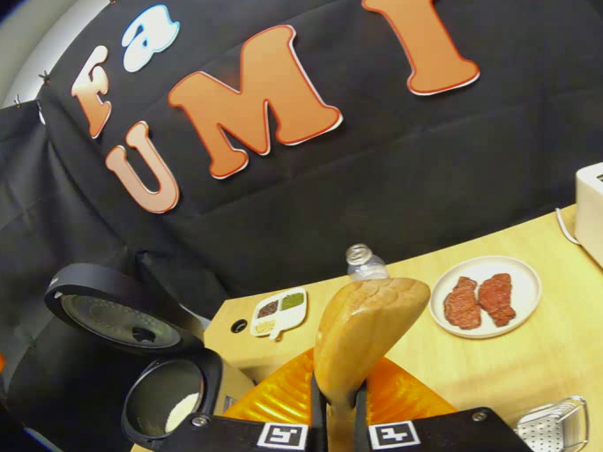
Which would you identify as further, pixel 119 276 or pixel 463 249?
pixel 463 249

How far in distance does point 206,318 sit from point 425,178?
3.353ft

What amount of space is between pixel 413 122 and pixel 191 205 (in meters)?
0.653

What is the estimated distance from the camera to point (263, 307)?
768 millimetres

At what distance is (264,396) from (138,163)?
34.90 inches

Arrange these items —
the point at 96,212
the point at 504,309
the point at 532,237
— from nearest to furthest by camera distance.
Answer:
the point at 504,309 → the point at 532,237 → the point at 96,212

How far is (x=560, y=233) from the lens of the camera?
0.422 m

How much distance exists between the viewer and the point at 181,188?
777 millimetres

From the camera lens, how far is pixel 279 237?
0.781 metres

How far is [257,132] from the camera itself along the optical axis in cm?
62.6

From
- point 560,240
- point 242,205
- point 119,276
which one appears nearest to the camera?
point 119,276

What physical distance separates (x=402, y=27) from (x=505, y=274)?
0.601 metres

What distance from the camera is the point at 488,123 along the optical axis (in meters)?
0.468

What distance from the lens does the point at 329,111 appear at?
22.10 inches

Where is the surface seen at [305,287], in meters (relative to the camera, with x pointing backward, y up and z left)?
(-0.783, -0.198, -0.009)

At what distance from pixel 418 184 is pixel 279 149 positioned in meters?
0.335

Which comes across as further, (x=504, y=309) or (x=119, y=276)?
(x=504, y=309)

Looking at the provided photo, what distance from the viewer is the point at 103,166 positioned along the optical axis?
80.3cm

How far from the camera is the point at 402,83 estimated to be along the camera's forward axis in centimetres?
48.5

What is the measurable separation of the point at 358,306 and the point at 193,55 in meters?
0.749

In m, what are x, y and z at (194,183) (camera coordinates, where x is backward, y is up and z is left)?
(-0.754, 0.133, 0.306)

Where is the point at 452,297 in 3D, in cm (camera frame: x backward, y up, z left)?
(-45.3, -15.3, -27.5)
